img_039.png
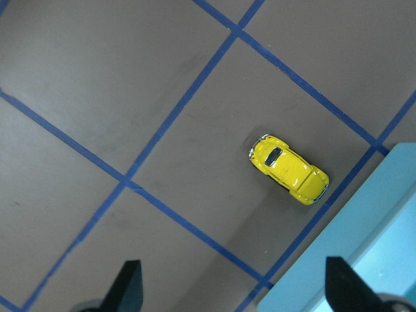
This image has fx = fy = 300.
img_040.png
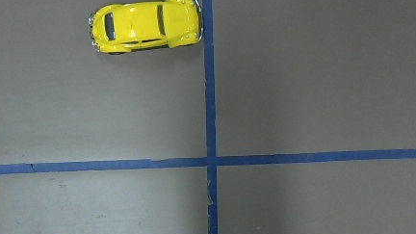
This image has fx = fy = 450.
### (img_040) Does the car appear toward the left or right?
left

